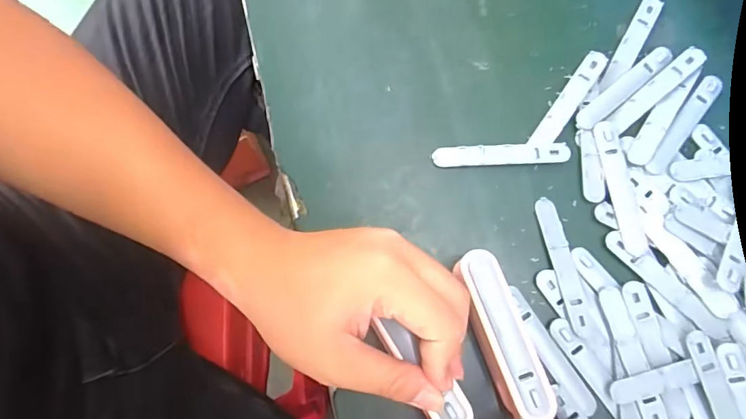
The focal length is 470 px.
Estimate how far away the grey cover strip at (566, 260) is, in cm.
32.0
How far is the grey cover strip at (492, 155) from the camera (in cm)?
33.7
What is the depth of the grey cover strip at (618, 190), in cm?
32.8
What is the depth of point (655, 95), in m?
0.34
